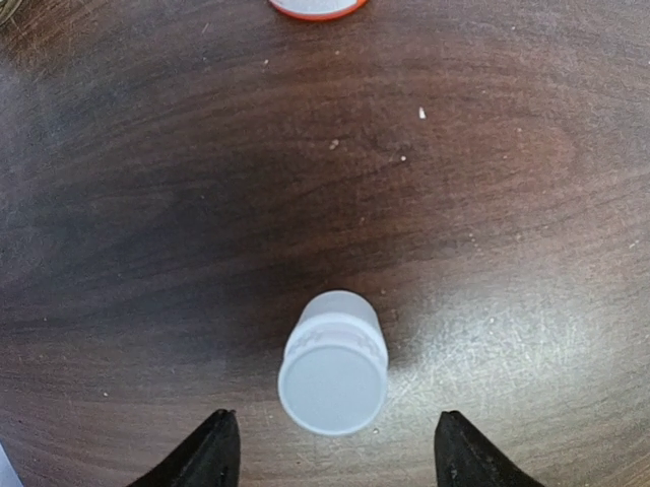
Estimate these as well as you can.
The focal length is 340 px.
From where the picture was taken, the spot at (597, 156) is about 129mm away.
The spot at (179, 245) and the spot at (385, 249) are 90mm apart.
The camera sees the spot at (232, 138) at a depth of 137mm.
Measured point to point, the spot at (232, 138) and the spot at (158, 306) are 84mm apart.
The distance from the camera to the spot at (385, 249) is 138mm.
The image puts the spot at (202, 194) at a depth of 140mm.
The range from the camera to the spot at (179, 245) is 142mm.
